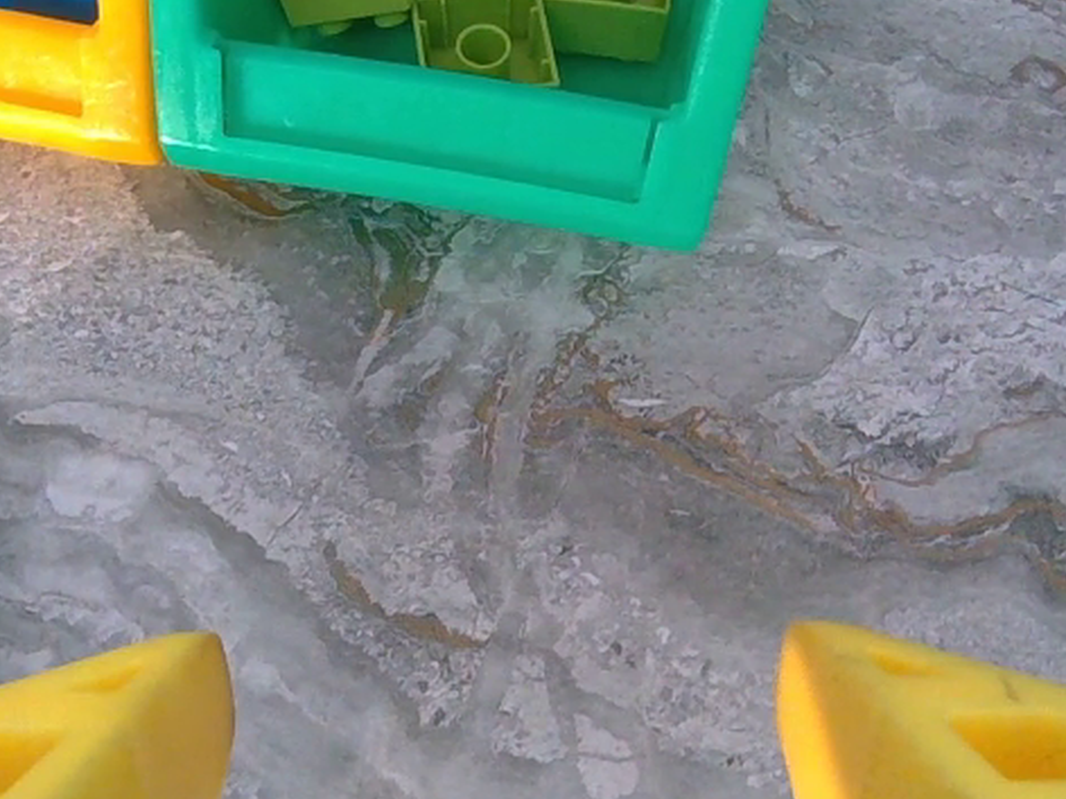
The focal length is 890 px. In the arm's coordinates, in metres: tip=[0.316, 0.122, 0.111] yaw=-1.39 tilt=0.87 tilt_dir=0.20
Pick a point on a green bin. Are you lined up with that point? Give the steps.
Green bin: at (446, 136)
Going straight down, the gripper lands at: (519, 704)
Gap right in the image ≈ -0.011 m
Gap up in the image ≈ 0.109 m
Image right, in the arm's axes = (cos(yaw), sin(yaw)) = (cos(-1.39), sin(-1.39)) = (0.180, -0.984)
Image up, in the arm's axes = (-sin(yaw), cos(yaw)) = (0.984, 0.180)
Move = gap right · image right + gap up · image up = -0.011 · (0.180, -0.984) + 0.109 · (0.984, 0.180) = (0.105, 0.030) m
Goal = tip + move = (0.316, 0.122) + (0.105, 0.030) = (0.421, 0.152) m
Distance to move = √(0.105² + 0.030²) = 0.109 m
Lined up (within 0.02 m)? 0.109 ≥ 0.02, so no
